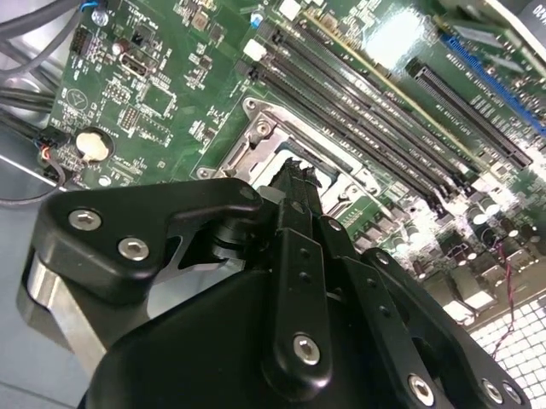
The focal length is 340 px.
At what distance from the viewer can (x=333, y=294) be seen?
0.094m

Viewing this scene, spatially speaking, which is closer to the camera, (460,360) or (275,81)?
(460,360)

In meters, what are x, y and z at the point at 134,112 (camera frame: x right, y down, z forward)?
(-0.081, -0.054, 0.198)

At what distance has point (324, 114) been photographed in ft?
0.618

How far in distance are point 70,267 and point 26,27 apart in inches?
4.72

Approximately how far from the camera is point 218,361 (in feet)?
0.197

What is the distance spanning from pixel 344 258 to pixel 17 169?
21.9cm

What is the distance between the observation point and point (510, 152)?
0.608 ft

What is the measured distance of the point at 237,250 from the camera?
109 millimetres

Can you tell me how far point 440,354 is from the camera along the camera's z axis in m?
0.089

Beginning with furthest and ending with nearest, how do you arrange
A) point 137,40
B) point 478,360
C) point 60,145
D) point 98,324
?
point 60,145 → point 137,40 → point 478,360 → point 98,324

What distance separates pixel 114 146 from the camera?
8.35 inches

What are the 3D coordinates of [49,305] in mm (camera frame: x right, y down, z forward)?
(-48, 22, 72)

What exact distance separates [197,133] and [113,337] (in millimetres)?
156

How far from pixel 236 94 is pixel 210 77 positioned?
0.054ft

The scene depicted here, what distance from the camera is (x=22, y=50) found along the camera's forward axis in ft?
0.647

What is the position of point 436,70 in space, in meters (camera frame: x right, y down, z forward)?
(0.085, -0.069, 0.174)

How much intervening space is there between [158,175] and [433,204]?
0.576 ft

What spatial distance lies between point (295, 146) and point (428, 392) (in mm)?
153

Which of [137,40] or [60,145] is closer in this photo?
[137,40]

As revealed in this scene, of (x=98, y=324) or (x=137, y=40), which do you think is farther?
(x=137, y=40)

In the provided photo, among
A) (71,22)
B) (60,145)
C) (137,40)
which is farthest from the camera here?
(60,145)

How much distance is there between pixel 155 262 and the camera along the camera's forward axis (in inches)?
2.76
